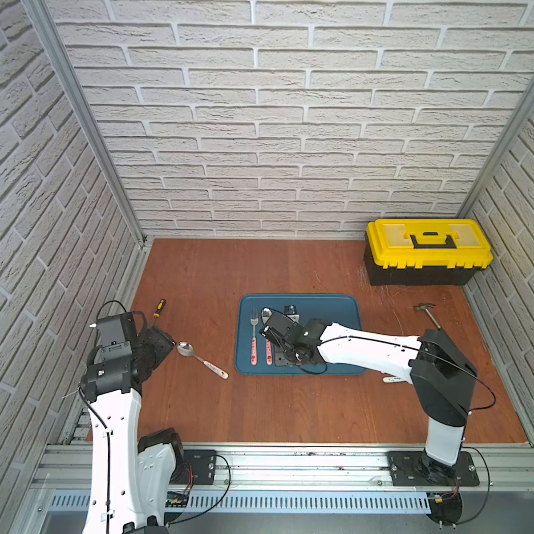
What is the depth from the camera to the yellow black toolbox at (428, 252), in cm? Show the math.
Physical size ≈ 22.0 cm
Edge pixels: (428, 218), (428, 285)
Size in the image = 285 − 218 = 67 px
Focal length ≈ 320 px
Distance from the camera = focal length × physical size / size in the image = 320 × 22.0 / 67 = 105.1 cm
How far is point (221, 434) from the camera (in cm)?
80.8
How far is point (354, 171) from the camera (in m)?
1.05
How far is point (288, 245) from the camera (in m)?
1.22
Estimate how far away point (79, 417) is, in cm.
85.1
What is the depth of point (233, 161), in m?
1.02
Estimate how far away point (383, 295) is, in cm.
107.6
